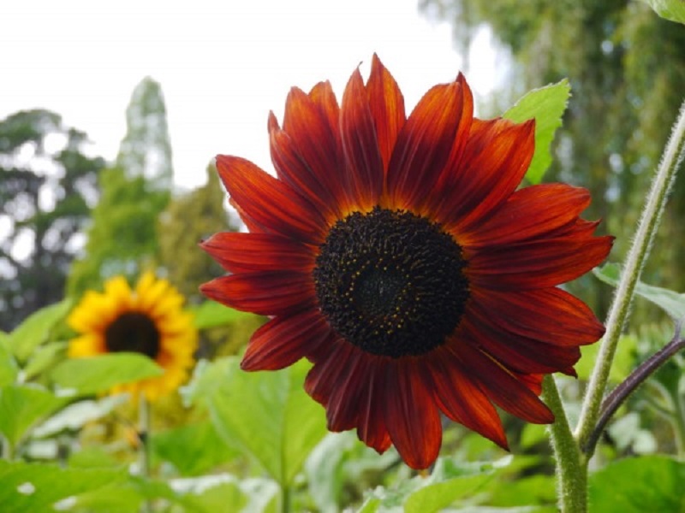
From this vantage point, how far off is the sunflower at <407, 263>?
Depth: 53.6 centimeters.
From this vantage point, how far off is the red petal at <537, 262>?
Depth: 50.1 centimeters.
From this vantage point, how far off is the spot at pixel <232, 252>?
Depth: 52.1 centimeters.
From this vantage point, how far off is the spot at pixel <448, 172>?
Depth: 51.2 centimeters.
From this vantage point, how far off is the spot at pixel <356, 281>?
Depth: 53.7 centimeters.
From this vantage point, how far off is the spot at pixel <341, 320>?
Depth: 53.7 centimeters.
